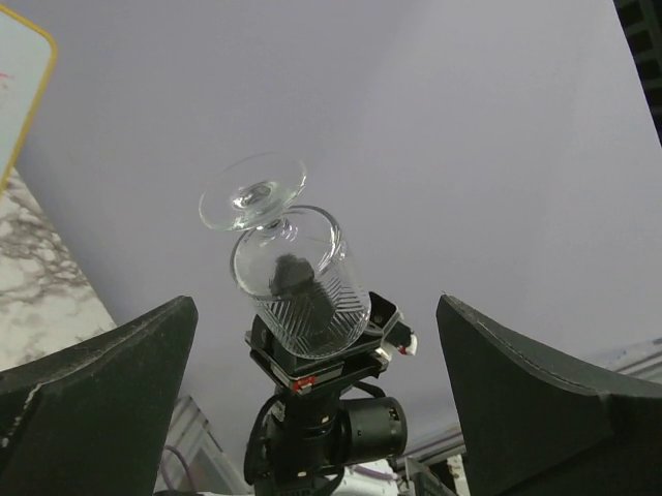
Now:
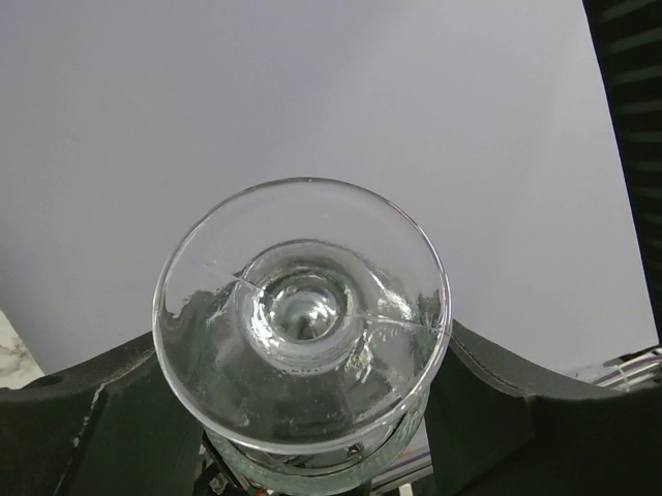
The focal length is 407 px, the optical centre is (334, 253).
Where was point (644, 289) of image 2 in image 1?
out of view
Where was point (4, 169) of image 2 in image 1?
[96, 184]
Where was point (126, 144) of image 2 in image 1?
[190, 155]
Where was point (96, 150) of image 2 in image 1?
[166, 162]
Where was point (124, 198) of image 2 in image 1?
[190, 202]
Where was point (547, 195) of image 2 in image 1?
[579, 174]
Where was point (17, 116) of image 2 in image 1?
[104, 139]
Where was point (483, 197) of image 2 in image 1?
[514, 181]
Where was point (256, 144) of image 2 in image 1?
[298, 146]
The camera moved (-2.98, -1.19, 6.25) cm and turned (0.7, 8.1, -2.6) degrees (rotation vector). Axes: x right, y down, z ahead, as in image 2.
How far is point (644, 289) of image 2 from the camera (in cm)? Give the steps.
Same point in image 1: out of view, so can't triangulate
Depth ≈ 67.3 cm
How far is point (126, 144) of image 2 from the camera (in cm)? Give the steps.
Same point in image 1: (190, 155)
Lens distortion: small
Without the rotation = (190, 155) rotated by (-0.7, -8.1, 2.6) degrees = (127, 146)
Shift in y = 146 - 144 = 2 px, too small to triangulate
Depth ≈ 58.5 cm
